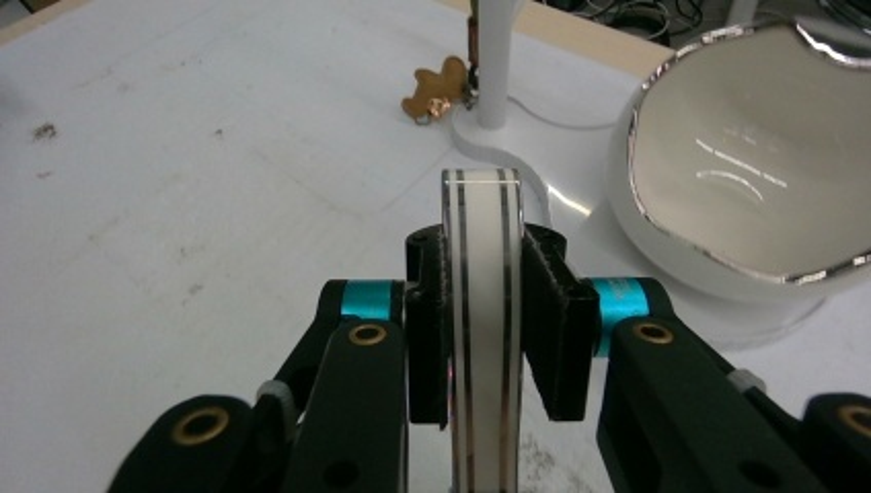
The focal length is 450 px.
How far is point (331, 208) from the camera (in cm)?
30.8
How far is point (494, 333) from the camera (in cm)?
8.6
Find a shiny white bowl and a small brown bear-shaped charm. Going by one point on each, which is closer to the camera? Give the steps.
Shiny white bowl: pixel (738, 169), depth ≈ 25.5 cm
Small brown bear-shaped charm: pixel (440, 87), depth ≈ 33.3 cm
Comparison: 25.5 < 33.3
Closer to the camera: shiny white bowl
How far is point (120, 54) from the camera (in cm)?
43.3
